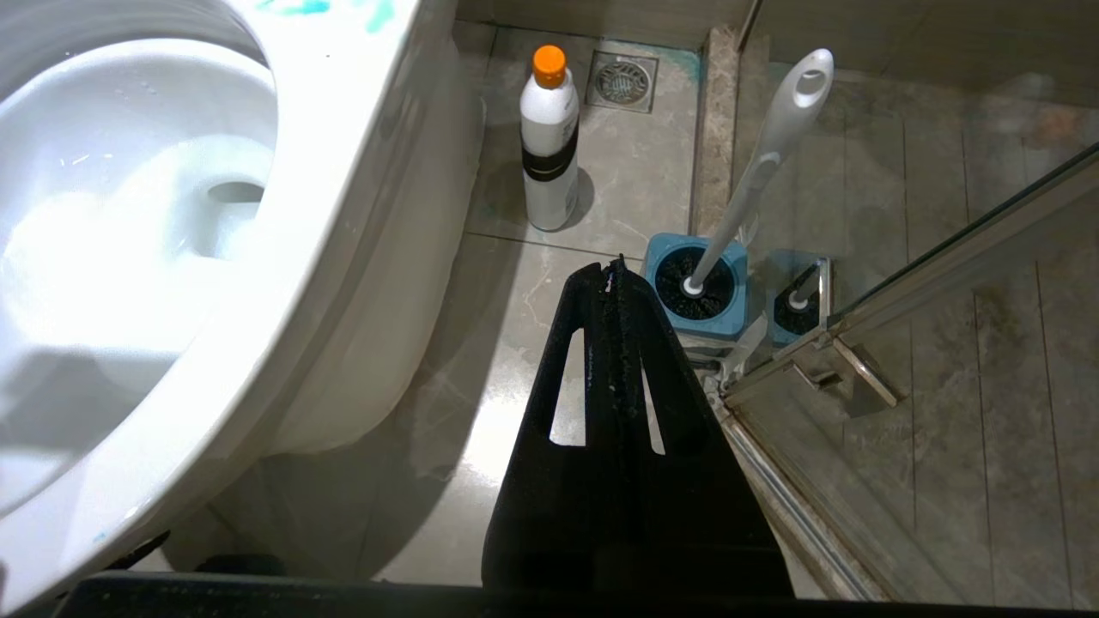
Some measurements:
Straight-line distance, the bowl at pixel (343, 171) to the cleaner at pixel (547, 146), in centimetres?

29.4

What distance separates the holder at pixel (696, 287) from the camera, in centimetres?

56.2

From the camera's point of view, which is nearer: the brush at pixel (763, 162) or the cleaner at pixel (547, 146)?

brush

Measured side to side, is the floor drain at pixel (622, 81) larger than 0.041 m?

Yes

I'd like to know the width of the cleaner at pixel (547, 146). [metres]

0.063

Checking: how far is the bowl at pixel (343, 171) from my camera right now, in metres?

0.321

